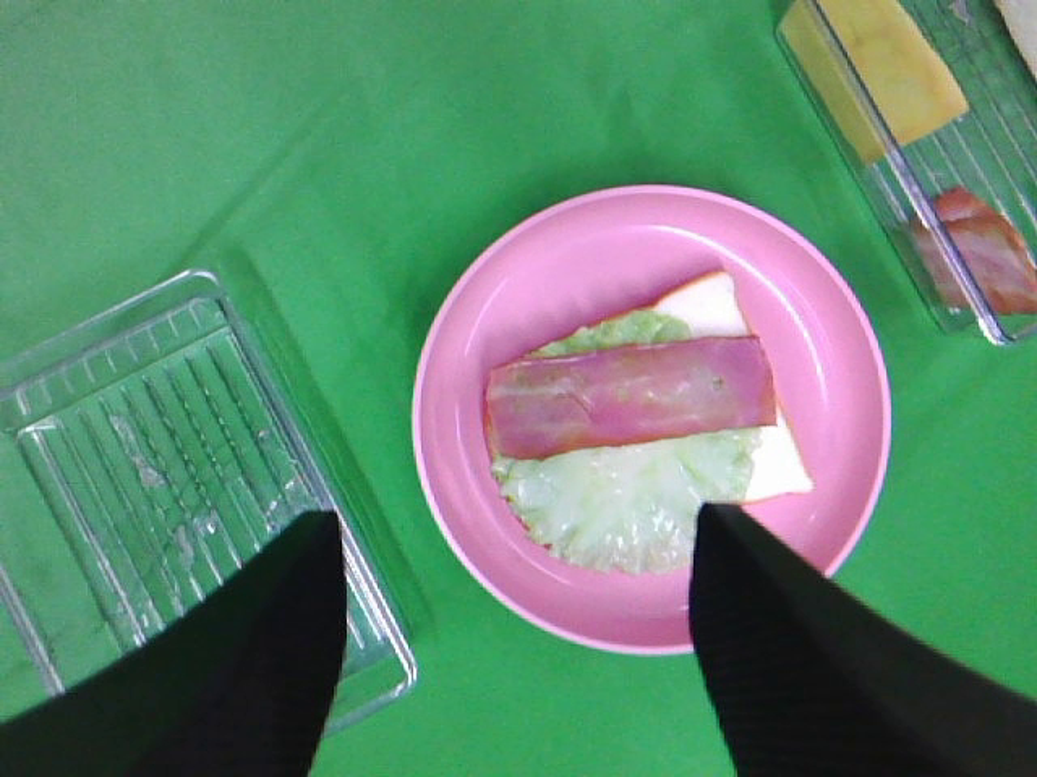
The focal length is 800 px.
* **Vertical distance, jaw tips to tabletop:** 0.258 metres
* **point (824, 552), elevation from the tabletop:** 0.025 metres
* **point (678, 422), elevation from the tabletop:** 0.032 metres
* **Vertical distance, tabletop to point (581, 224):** 0.022 metres
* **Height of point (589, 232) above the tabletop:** 0.017 metres
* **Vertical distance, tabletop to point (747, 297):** 0.016 metres
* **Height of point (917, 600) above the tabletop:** 0.000 metres
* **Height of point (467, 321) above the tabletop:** 0.019 metres
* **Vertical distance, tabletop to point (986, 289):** 0.041 metres
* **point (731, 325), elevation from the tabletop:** 0.025 metres
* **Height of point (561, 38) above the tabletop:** 0.000 metres
